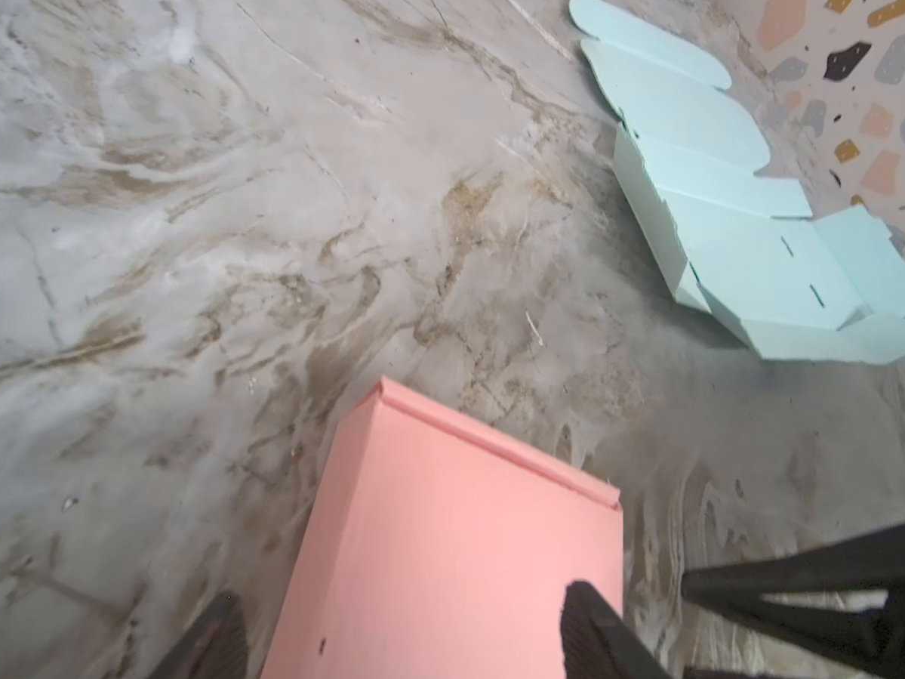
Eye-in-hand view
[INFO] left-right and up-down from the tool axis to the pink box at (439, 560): 12 mm right, then 38 mm down
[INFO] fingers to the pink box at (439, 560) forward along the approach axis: 46 mm
